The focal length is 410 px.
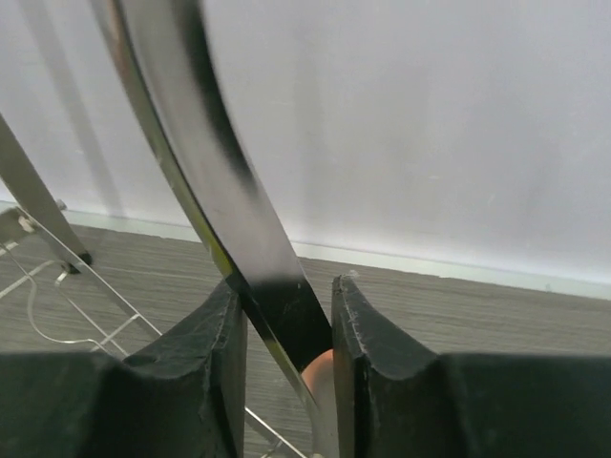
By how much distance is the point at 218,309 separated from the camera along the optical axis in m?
0.104

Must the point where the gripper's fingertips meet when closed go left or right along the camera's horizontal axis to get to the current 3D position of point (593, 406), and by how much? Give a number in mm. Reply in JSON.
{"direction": "right", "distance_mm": 27}

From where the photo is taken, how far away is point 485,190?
315 millimetres

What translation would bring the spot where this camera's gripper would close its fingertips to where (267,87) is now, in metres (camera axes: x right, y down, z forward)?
(-0.021, -0.116, 0.130)

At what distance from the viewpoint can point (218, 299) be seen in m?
0.111

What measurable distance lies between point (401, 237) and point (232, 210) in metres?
0.282

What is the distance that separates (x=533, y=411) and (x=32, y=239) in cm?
42.0

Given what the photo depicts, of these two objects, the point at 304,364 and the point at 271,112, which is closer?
the point at 304,364

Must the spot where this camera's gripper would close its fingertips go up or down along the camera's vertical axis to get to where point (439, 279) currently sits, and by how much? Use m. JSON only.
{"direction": "down", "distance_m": 0.023}

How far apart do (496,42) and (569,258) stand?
211 mm

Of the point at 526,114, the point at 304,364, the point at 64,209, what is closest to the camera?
the point at 304,364

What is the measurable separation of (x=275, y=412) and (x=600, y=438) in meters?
0.273

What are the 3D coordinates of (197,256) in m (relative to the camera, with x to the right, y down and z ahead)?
(-0.095, 0.024, 0.360)

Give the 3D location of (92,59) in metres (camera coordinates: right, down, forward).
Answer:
(-0.147, -0.117, 0.282)

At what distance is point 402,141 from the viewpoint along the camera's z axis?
0.967 ft

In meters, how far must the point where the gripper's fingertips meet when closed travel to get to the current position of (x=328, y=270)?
0.208

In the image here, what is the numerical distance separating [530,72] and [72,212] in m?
0.394

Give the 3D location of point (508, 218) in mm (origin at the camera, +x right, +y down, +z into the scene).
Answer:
(163, -8, 332)

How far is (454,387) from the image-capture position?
0.035 metres

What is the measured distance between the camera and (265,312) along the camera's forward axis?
11.0cm

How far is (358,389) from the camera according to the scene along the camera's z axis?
0.065m

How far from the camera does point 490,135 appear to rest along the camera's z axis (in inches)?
11.04

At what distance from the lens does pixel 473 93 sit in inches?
10.26

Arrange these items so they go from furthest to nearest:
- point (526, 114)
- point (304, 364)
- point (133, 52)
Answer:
point (526, 114) → point (304, 364) → point (133, 52)

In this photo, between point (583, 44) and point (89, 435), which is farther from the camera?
point (583, 44)

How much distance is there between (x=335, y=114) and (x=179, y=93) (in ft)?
0.707
